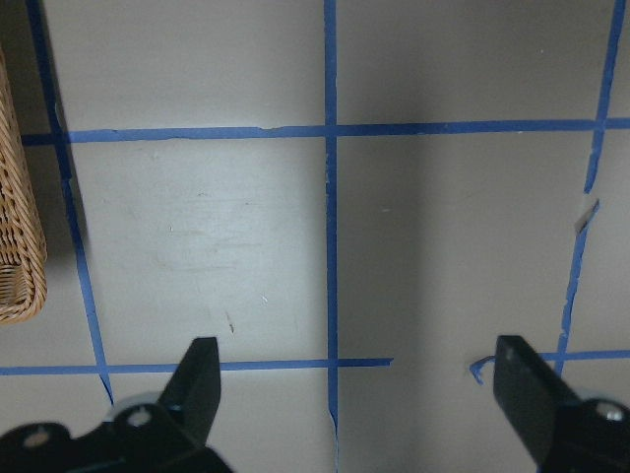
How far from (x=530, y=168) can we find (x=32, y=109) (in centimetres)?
43.5

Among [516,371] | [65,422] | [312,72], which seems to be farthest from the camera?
[65,422]

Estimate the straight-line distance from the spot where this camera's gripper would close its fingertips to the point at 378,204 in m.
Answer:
0.273

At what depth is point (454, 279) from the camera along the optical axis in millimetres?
447

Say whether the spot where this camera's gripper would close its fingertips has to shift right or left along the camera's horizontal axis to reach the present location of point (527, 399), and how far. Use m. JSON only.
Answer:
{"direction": "right", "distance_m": 0.042}

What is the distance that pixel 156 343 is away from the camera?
46.3 centimetres

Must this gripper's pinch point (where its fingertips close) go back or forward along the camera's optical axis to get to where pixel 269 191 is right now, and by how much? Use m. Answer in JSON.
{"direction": "forward", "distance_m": 0.256}

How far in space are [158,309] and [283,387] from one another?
0.151 meters

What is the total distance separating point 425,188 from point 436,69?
0.334 ft

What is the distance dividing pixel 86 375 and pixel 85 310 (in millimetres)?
76

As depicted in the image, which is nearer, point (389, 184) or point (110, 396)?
point (389, 184)

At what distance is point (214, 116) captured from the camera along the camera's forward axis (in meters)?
0.393

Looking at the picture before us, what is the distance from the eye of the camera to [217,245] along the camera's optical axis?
43.1 centimetres

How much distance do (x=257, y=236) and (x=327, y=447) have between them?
256 millimetres

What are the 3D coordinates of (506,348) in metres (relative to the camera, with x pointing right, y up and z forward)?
(0.054, -0.033, 0.136)

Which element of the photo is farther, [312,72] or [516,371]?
[312,72]

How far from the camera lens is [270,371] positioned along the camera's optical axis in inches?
18.75

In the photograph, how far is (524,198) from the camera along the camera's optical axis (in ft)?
1.385

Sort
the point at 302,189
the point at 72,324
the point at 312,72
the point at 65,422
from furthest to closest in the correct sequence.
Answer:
the point at 65,422 → the point at 72,324 → the point at 302,189 → the point at 312,72

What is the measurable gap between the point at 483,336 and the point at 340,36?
0.317 m

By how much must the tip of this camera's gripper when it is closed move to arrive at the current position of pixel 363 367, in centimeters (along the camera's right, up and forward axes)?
(3.1, -9.8, 31.7)

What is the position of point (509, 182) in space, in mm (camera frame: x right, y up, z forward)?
(169, 47, 417)

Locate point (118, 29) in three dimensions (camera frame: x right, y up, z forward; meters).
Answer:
(-0.165, 0.166, 0.370)

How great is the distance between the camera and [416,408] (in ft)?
1.621

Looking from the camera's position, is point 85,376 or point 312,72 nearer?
point 312,72

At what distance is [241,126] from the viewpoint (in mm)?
397

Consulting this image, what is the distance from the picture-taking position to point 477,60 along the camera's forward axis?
38.3cm
